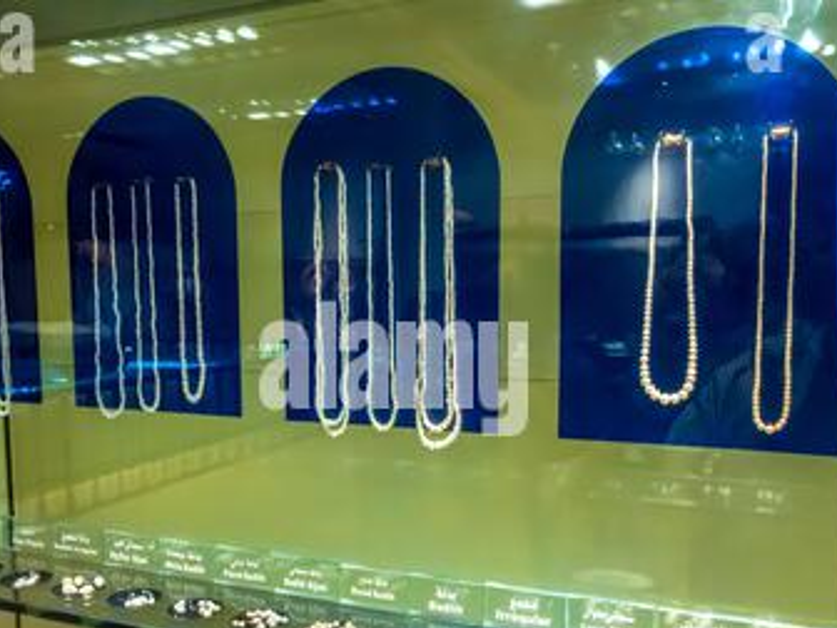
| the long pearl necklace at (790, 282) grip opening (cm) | 3.7 |
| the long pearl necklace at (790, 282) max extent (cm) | 30.6 |
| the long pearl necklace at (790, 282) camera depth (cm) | 112.4 |
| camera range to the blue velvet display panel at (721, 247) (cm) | 115.3 |
